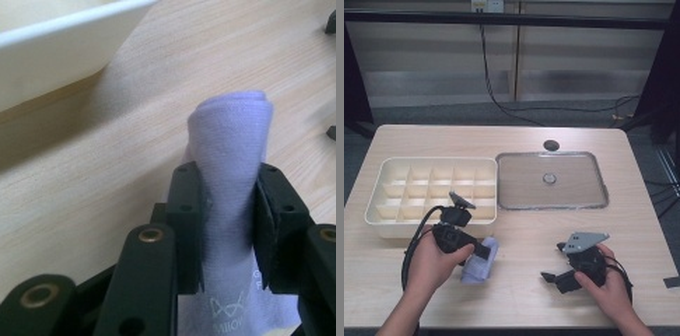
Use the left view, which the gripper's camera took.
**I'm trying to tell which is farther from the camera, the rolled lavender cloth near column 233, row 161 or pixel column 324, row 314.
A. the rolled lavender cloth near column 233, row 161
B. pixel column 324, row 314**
A. the rolled lavender cloth near column 233, row 161

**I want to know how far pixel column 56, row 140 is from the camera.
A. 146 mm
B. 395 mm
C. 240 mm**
A. 146 mm

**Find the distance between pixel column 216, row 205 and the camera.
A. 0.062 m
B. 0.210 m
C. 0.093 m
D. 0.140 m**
C. 0.093 m

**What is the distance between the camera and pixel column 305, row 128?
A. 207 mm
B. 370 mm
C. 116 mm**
A. 207 mm

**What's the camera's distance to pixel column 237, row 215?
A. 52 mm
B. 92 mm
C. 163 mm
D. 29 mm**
B. 92 mm

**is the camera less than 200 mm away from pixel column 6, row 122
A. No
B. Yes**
B. Yes

